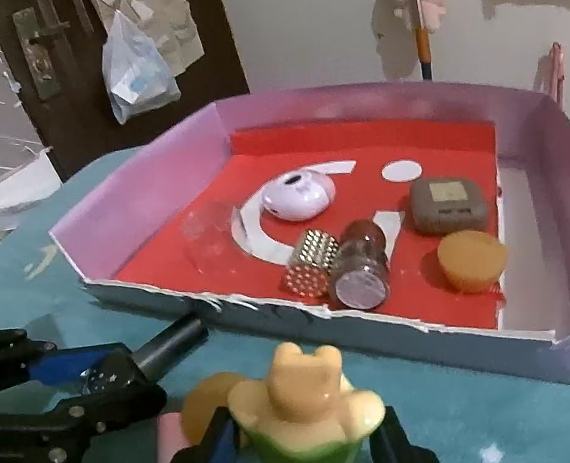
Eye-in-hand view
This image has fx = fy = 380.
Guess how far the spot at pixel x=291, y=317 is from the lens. 6.1 inches
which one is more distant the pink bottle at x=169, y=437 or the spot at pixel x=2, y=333 the spot at pixel x=2, y=333
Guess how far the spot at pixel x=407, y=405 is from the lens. 5.5 inches
